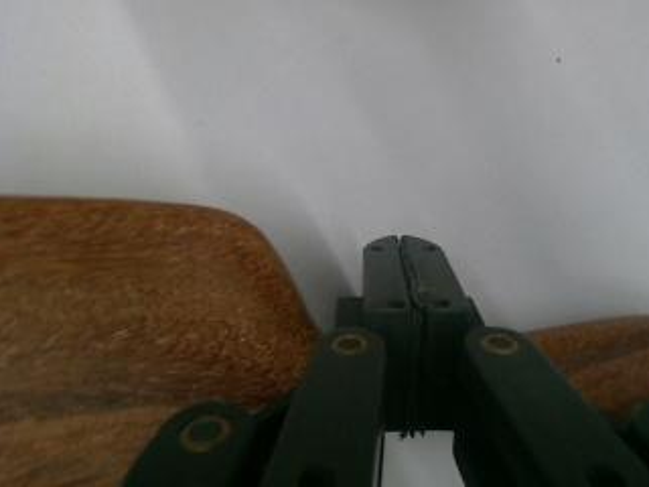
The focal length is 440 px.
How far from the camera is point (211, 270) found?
0.101 m

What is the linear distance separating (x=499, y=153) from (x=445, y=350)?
0.230 ft

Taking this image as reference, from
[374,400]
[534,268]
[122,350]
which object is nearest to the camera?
[374,400]

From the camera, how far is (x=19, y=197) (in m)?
0.110

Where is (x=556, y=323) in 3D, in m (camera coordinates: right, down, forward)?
(0.063, 0.022, 0.115)

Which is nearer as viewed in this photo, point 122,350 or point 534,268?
point 122,350

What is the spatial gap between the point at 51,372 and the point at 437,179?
4.10 inches

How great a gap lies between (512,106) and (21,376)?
140mm

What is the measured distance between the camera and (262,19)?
12.8cm

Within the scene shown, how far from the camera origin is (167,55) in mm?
128

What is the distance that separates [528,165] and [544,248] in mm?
24

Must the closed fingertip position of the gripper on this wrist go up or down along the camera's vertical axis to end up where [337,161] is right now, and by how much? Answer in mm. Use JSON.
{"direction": "up", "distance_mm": 32}

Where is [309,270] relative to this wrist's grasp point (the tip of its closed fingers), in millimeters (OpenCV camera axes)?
(-22, -2, 2)

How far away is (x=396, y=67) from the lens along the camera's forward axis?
4.94 inches

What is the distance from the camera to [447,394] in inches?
3.06

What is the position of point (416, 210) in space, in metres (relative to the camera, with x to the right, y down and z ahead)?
(0.026, -0.009, 0.122)

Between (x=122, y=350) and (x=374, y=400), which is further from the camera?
(x=122, y=350)

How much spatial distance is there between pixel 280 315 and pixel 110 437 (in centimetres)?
4.4

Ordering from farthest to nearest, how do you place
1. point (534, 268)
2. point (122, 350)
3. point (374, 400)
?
point (534, 268), point (122, 350), point (374, 400)

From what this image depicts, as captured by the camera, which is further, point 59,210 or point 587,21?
point 587,21

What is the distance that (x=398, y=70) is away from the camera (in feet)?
0.411

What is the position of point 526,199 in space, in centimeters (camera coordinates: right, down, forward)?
(5.8, -1.3, 12.1)

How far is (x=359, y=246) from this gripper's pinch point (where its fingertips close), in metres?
0.016

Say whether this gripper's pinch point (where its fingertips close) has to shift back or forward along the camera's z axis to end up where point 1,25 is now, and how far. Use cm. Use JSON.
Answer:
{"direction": "forward", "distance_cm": 1.8}

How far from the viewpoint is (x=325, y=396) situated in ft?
0.199

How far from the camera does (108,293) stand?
0.328ft

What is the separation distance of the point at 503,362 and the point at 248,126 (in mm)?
92
